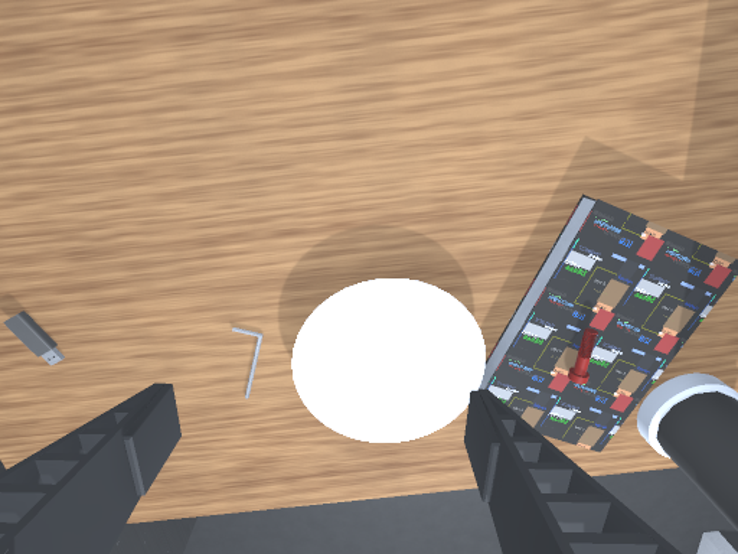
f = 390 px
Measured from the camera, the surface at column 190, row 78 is 0.269 m away.
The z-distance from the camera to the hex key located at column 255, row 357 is 0.348 m.
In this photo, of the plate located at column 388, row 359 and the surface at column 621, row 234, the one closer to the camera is the surface at column 621, row 234.
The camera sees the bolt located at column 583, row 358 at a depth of 0.325 m.
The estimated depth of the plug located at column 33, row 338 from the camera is 0.327 m.
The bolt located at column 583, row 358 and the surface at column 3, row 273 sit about 0.475 m from each other.
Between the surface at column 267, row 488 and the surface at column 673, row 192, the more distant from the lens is the surface at column 267, row 488.
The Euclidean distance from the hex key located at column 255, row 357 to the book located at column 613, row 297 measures 0.304 m.
